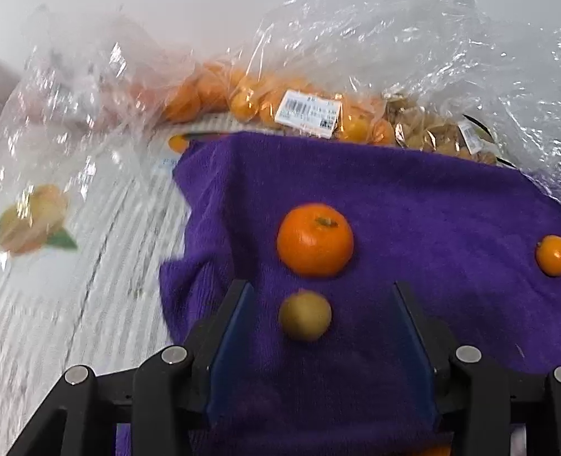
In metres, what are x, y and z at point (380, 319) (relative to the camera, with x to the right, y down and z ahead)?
(0.055, 0.052, 0.181)

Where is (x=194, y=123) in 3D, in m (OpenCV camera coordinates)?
(-0.087, -0.101, 0.321)

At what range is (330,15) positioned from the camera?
30.7cm

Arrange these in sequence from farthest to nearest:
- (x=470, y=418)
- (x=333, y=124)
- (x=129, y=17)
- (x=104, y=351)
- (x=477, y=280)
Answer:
1. (x=129, y=17)
2. (x=333, y=124)
3. (x=477, y=280)
4. (x=104, y=351)
5. (x=470, y=418)

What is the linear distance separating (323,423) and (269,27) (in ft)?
1.13

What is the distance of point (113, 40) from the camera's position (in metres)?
0.24

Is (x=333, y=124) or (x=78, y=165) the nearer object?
(x=78, y=165)

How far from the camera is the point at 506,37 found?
0.25 metres

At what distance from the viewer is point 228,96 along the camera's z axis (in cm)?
32.4

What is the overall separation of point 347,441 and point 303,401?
41mm

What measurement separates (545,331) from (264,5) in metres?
0.42

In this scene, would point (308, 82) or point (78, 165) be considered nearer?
point (78, 165)

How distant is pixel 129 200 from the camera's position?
229mm

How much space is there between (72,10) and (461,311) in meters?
0.52

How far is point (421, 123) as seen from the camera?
0.32m

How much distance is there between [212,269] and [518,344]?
0.19 m

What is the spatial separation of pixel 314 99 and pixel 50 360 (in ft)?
0.99

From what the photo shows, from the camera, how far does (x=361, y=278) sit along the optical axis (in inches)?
7.96

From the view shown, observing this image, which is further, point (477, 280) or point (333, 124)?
point (333, 124)

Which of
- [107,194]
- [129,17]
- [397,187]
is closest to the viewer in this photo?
[107,194]

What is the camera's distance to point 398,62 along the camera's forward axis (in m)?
0.32

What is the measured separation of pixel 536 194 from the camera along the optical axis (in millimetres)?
265

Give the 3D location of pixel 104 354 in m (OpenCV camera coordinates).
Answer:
(-0.090, 0.064, 0.149)
